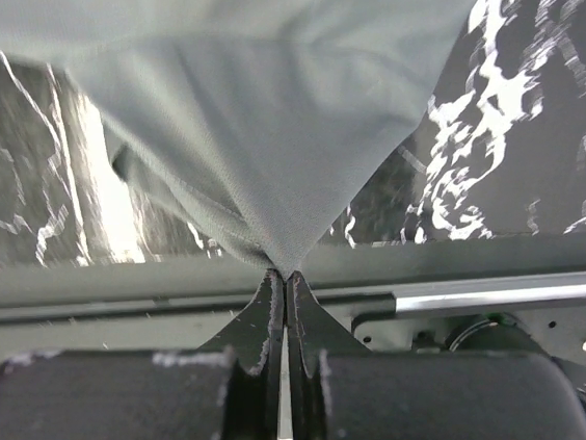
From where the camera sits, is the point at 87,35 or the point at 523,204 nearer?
the point at 87,35

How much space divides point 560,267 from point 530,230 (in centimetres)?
5.4

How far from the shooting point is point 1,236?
25.5cm

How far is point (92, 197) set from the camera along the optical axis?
25.2cm

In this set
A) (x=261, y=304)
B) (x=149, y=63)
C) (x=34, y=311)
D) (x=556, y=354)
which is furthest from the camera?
(x=556, y=354)

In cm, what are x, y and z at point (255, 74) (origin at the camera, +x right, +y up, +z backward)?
(-2.1, 8.1, -22.9)

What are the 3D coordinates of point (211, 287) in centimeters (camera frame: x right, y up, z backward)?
(-5.6, -4.7, -28.1)

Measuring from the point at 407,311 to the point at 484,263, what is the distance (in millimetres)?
68

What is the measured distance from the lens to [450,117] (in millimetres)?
256

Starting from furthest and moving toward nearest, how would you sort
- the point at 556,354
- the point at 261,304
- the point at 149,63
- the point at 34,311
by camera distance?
the point at 556,354 → the point at 34,311 → the point at 149,63 → the point at 261,304

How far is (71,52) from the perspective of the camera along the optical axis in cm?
22.4

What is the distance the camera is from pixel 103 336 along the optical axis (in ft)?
0.919

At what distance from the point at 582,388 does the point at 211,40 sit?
27.4 cm

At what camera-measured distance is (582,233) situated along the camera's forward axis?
0.292m

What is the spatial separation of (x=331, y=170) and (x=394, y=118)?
57 millimetres

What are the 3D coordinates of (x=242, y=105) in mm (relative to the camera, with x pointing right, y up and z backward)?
(-28, 62, -224)

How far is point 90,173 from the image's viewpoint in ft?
0.813

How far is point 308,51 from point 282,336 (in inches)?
7.42

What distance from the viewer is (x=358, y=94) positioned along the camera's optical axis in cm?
23.7

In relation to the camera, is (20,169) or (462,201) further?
(462,201)

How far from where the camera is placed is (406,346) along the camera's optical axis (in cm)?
29.7

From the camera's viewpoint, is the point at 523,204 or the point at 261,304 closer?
the point at 261,304

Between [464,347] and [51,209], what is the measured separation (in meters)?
0.292
